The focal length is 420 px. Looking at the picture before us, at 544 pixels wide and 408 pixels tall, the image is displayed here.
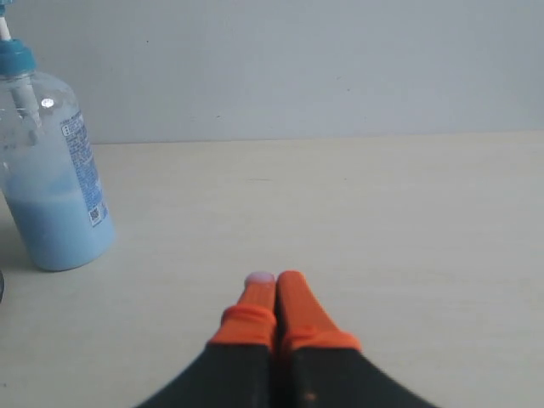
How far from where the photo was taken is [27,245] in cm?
42.7

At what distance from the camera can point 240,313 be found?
0.092m

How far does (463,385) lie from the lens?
0.305m

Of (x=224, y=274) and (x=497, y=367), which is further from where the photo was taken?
(x=224, y=274)

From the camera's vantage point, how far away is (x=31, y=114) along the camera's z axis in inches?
14.47

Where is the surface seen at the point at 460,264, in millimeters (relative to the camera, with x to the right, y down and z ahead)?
(188, 76, 418)

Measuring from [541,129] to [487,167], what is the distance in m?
0.186

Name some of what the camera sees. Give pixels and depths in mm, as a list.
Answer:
- bottle [53, 183]: 392 mm

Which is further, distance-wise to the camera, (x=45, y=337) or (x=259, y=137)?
(x=259, y=137)

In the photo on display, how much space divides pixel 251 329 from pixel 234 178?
51.3cm

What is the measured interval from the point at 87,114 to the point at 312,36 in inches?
15.49

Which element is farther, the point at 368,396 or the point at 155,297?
the point at 155,297

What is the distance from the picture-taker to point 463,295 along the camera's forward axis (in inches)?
15.04

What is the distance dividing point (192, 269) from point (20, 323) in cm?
15.6

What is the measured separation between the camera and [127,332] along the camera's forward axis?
35.9 cm

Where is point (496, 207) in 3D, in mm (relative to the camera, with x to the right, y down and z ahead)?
(270, 24, 503)

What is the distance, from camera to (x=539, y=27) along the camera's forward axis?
0.609m

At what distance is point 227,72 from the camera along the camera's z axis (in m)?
0.666
